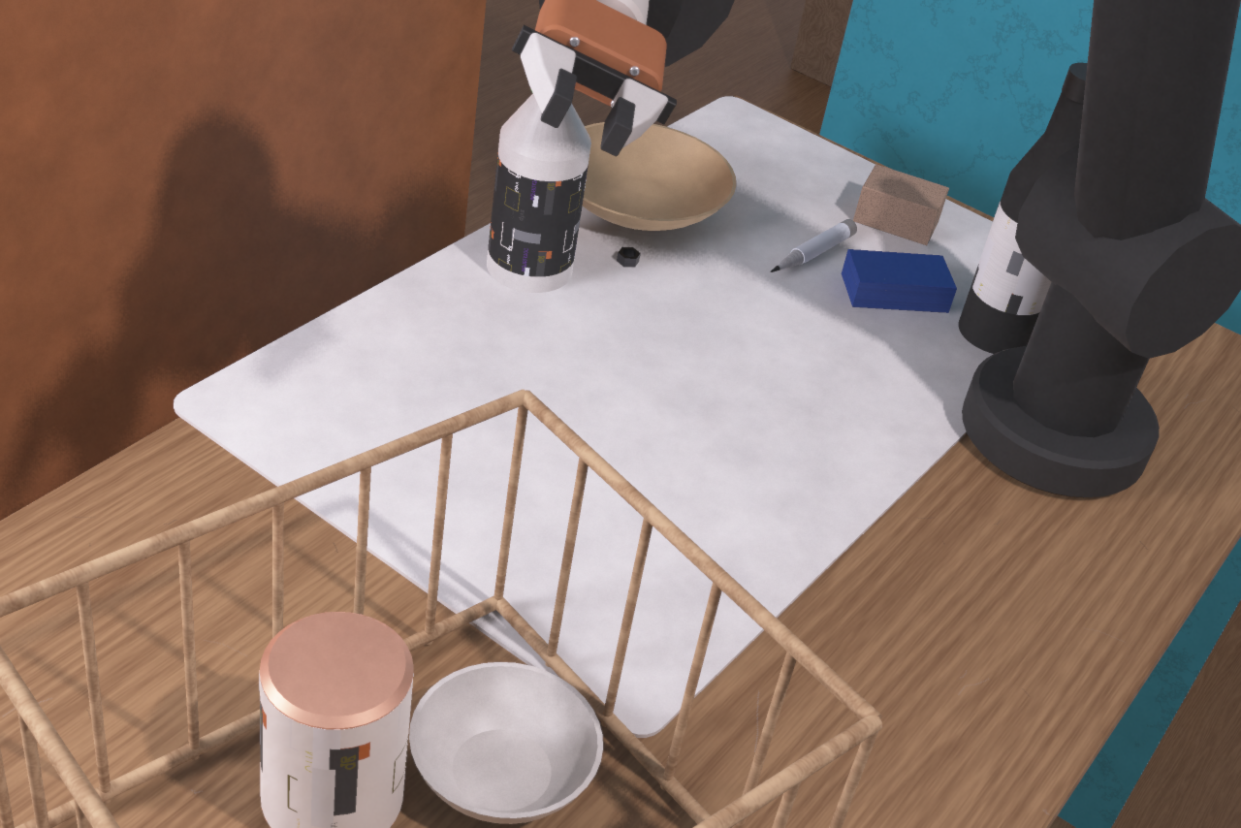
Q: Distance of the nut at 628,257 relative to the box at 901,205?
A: I'd say 0.25 m.
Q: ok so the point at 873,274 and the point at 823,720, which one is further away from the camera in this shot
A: Probably the point at 873,274.
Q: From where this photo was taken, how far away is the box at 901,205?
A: That's 1.33 m.
